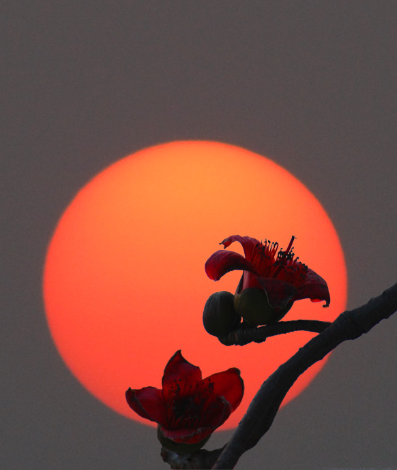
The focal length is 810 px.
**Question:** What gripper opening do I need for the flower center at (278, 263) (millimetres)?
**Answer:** 47 mm

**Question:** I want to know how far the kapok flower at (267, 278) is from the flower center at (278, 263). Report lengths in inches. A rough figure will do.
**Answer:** 1 in

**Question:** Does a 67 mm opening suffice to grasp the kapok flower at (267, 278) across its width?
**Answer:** nope

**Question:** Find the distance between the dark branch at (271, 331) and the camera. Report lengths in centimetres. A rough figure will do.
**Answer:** 62 cm

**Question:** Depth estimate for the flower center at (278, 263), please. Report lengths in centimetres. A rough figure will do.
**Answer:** 65 cm

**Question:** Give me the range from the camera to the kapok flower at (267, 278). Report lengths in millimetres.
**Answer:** 623 mm

